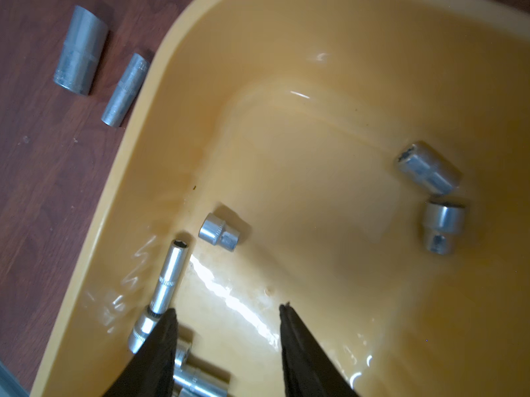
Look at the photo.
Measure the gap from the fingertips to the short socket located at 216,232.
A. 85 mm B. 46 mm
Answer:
B.
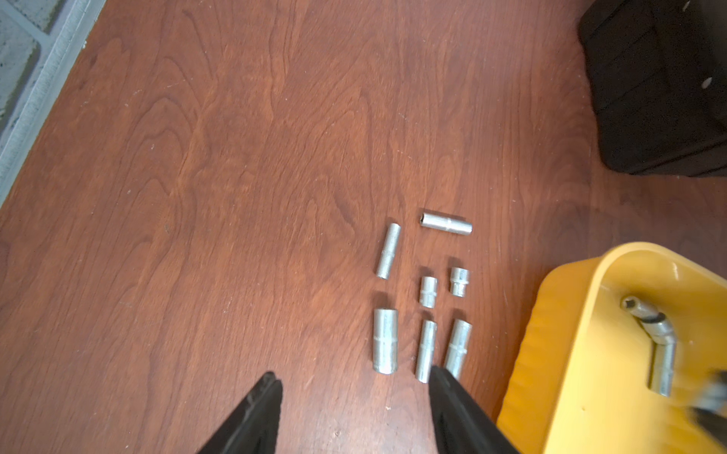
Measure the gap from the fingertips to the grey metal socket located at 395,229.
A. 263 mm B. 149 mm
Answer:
B.
